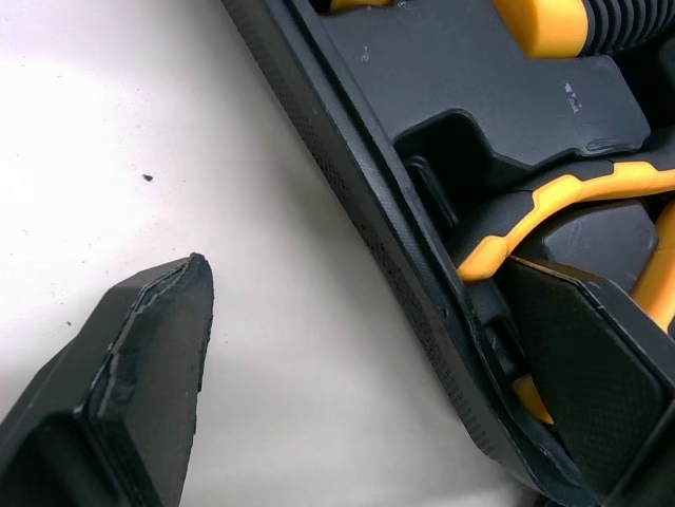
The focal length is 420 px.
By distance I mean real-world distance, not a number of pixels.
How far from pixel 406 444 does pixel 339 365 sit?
29mm

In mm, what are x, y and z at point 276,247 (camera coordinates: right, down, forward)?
(-16, -1, 105)

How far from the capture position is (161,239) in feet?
0.33

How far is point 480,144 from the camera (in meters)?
0.10

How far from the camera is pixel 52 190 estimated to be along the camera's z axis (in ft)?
0.30

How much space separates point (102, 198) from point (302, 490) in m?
0.09

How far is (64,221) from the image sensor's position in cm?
9.3

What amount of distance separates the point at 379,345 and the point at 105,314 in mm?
67

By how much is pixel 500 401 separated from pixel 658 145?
3.40 inches

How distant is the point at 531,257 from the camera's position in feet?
0.32

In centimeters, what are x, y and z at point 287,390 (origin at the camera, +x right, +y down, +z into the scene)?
(-1.3, 3.4, 10.2)

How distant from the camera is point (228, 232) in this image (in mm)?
103

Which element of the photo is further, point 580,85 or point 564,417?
point 580,85

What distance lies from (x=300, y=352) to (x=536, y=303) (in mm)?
56

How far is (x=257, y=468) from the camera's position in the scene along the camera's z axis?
0.10 m

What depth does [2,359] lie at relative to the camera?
8.5 cm

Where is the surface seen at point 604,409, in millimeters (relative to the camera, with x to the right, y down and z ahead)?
(43, 26, 66)

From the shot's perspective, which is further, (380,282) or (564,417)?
(380,282)

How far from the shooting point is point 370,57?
92 mm

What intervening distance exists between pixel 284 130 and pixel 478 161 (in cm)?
4.9
